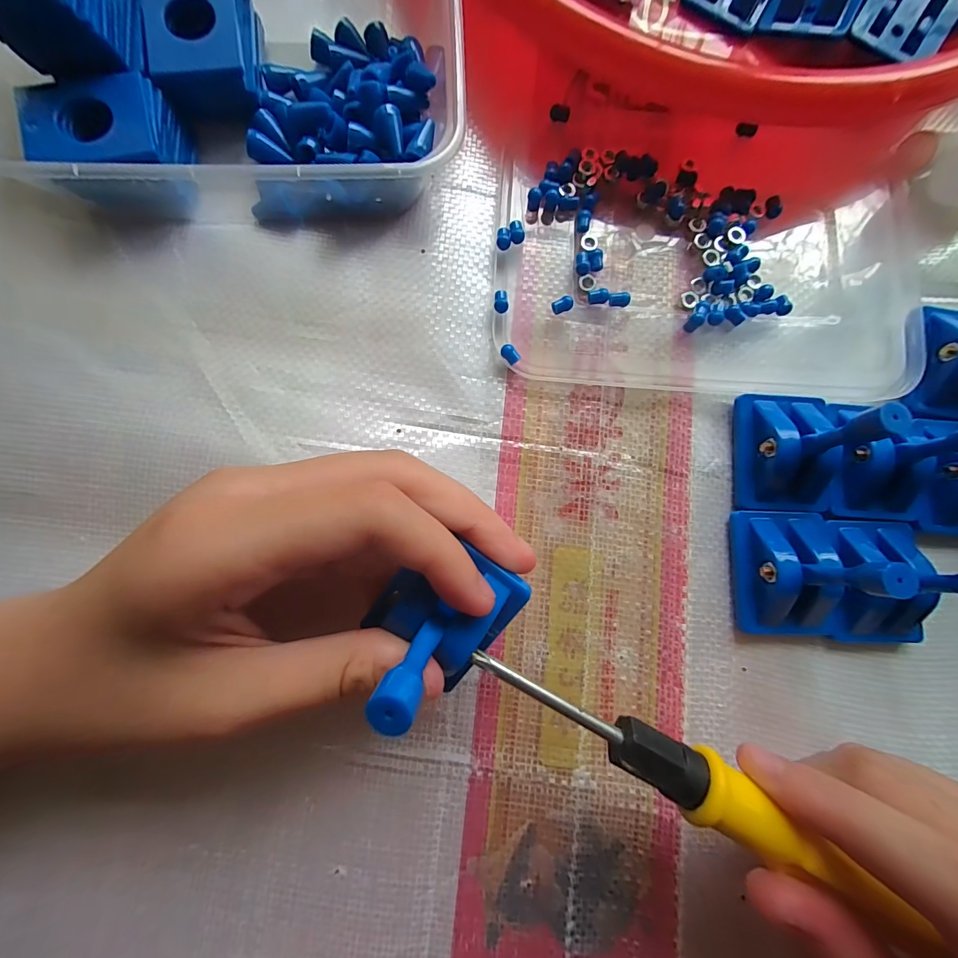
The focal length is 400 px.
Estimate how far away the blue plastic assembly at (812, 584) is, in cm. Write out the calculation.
Opposite edges: (730, 578), (939, 596)
Real size: about 6.8 cm
Apparent size = sqrt((939 - 730)^2 + (596 - 578)^2) = 210 px
Depth = focal length * real size / apparent size = 400 * 6.8 / 210 = 13.0 cm
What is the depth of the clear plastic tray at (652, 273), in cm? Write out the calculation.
Opposite edges: (492, 267), (922, 302)
Real size: about 17.1 cm
Apparent size = sqrt((922 - 492)^2 + (302 - 267)^2) = 431 px
Depth = focal length * real size / apparent size = 400 * 17.1 / 431 = 15.9 cm
